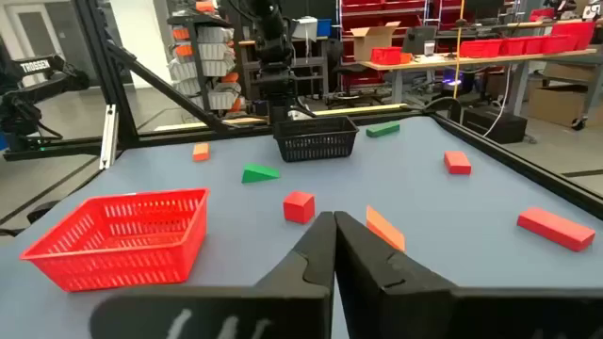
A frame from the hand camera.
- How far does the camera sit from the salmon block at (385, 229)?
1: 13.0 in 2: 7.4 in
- 1
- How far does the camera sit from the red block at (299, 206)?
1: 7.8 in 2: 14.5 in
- 2
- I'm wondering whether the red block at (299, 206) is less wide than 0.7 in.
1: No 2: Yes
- 1
